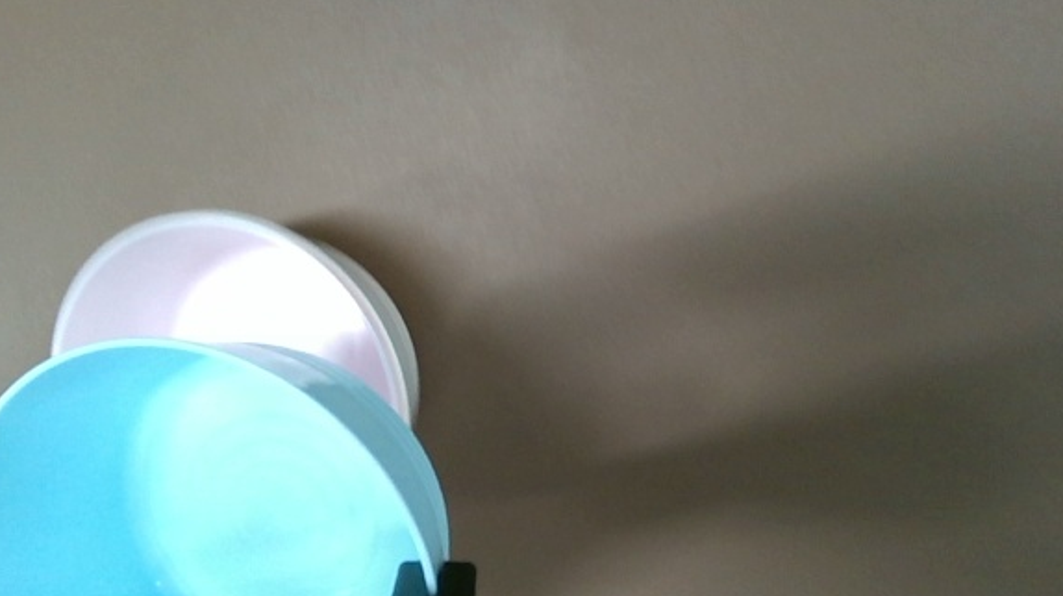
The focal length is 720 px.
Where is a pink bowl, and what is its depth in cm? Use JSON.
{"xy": [241, 298], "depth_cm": 25.3}
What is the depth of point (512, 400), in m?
0.252
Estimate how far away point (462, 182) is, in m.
0.241
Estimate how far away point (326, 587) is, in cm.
19.5
